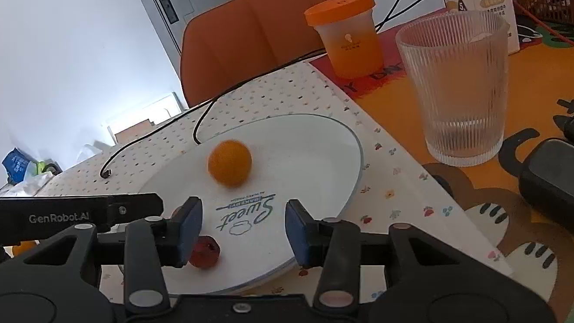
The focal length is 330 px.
will need to grip the orange located at (229, 159), how wide is it
(in cm)
4.0
How far does the orange located at (229, 159) lie from the point of view of this shot in cm?
29.3
How far from the dark red fruit located at (207, 251) is the orange located at (229, 159) in cm?
9.7
